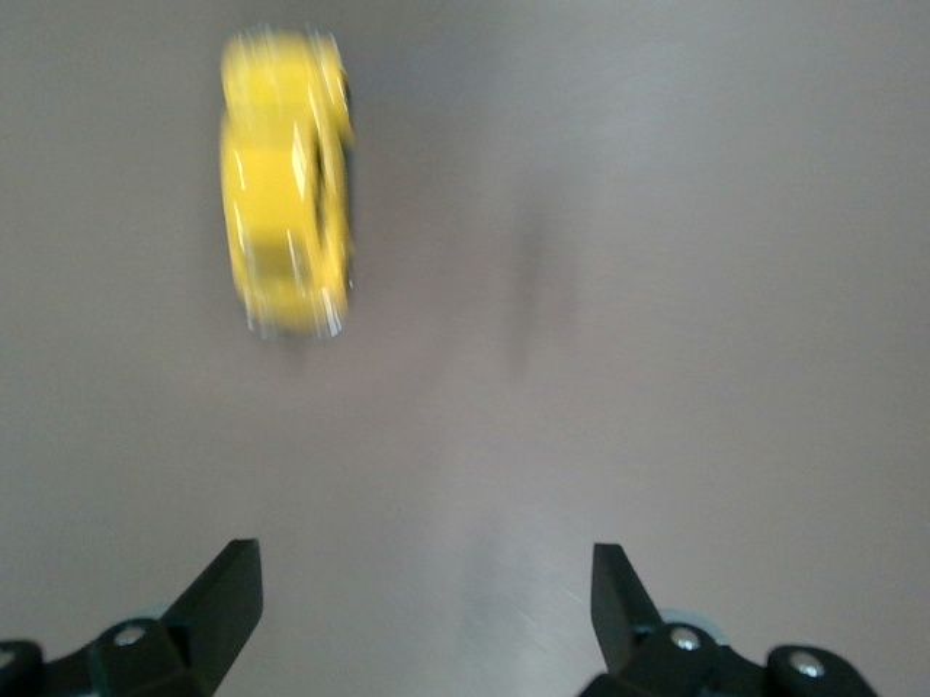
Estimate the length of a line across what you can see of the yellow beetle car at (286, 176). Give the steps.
Real size ~ 12.4 cm
Endpoints: (286, 32), (286, 331)
Apparent size = 331 - 32 = 299 px
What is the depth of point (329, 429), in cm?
24.7
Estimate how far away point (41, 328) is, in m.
0.243
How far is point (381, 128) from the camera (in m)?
0.234
